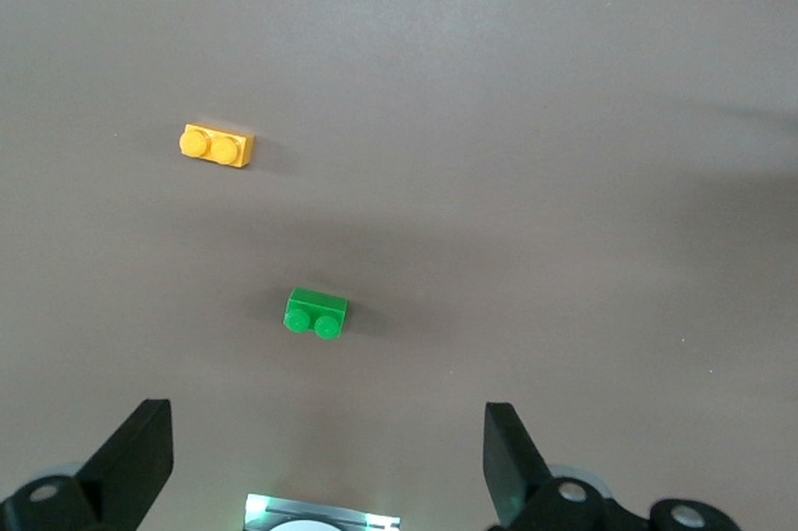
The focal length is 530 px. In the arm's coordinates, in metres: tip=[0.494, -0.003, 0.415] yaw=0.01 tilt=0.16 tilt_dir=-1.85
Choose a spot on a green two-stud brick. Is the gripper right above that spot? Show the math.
Green two-stud brick: pixel (316, 315)
Going straight down, the gripper lands at: (371, 178)
Gap right in the picture ≈ -0.059 m
Gap up in the picture ≈ -0.138 m
Picture right, in the arm's axes = (cos(yaw), sin(yaw)) = (cos(0.01), sin(0.01)) = (1.000, 0.010)
Picture up, in the arm's axes = (-sin(yaw), cos(yaw)) = (-0.010, 1.000)
Move = gap right * picture right + gap up * picture up = -0.059 * (1.000, 0.010) + (-0.138) * (-0.010, 1.000) = (-0.058, -0.139) m
Goal = tip + move = (0.494, -0.003) + (-0.058, -0.139) = (0.436, -0.142) m
Length of the move = sqrt((-0.058)^2 + (-0.139)^2) = 0.151 m
Lined up (within 0.02 m)? 0.151 >= 0.02, so no
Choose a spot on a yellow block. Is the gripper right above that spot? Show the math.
Yellow block: pixel (218, 144)
Going straight down, the gripper lands at: (371, 178)
Gap right in the picture ≈ -0.151 m
Gap up in the picture ≈ 0.045 m
Picture right, in the arm's axes = (cos(yaw), sin(yaw)) = (cos(0.01), sin(0.01)) = (1.000, 0.010)
Picture up, in the arm's axes = (-sin(yaw), cos(yaw)) = (-0.010, 1.000)
Move = gap right * picture right + gap up * picture up = -0.151 * (1.000, 0.010) + 0.045 * (-0.010, 1.000) = (-0.151, 0.043) m
Goal = tip + move = (0.494, -0.003) + (-0.151, 0.043) = (0.343, 0.040) m
Length of the move = sqrt((-0.151)^2 + 0.043^2) = 0.157 m
Lined up (within 0.02 m)? 0.157 >= 0.02, so no
